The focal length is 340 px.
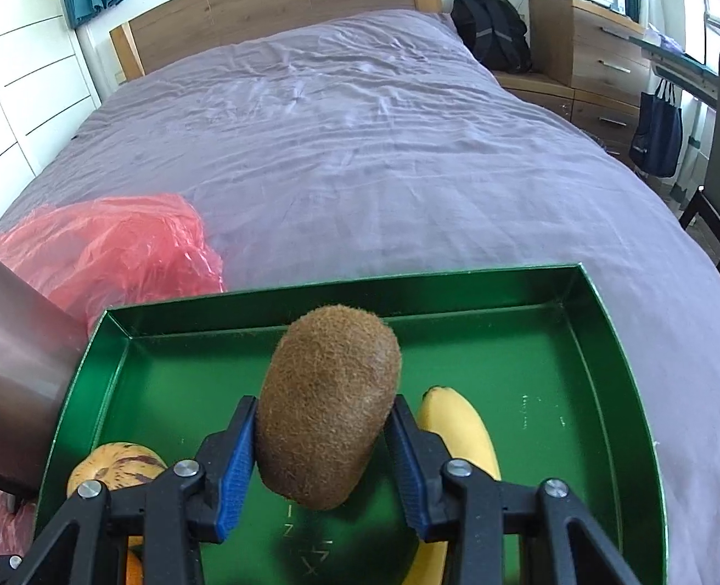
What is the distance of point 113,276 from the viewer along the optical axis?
201mm

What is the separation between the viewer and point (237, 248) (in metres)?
0.243

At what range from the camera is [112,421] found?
156mm

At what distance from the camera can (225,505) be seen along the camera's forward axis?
0.206 ft

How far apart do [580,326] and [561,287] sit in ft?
0.084

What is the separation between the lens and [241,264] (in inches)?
9.05

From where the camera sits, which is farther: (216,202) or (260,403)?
(216,202)

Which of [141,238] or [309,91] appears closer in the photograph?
[141,238]

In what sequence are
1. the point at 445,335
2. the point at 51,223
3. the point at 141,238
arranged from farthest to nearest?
the point at 51,223
the point at 141,238
the point at 445,335

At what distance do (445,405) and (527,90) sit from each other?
4.583 ft

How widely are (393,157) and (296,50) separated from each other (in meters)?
0.867

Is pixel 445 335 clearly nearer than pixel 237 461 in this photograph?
No

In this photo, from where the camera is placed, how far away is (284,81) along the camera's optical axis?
659 mm

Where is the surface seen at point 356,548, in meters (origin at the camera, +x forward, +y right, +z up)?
(0.110, 0.002, -0.104)

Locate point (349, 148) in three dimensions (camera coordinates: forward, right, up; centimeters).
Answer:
(34.5, -0.8, 15.6)

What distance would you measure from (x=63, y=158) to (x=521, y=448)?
1.322 meters

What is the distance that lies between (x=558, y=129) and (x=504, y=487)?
53.4cm

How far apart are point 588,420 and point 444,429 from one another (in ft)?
0.281

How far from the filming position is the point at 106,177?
0.446 metres

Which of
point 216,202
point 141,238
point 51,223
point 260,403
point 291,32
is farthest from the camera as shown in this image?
point 291,32

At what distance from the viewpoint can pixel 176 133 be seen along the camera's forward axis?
0.535 m

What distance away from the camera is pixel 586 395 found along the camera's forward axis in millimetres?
141

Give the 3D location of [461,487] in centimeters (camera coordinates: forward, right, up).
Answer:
(6.9, 2.6, -4.6)
